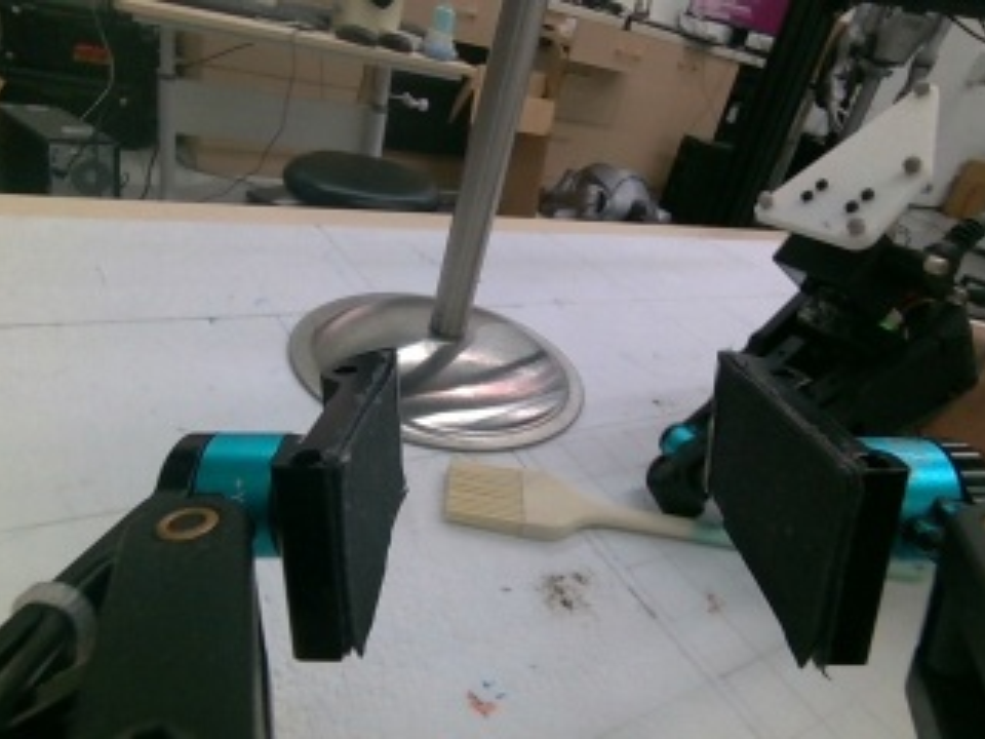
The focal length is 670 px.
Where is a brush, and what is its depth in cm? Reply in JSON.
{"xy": [534, 509], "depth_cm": 26.1}
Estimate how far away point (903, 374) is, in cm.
24.7
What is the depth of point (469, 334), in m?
0.347
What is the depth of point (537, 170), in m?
2.434
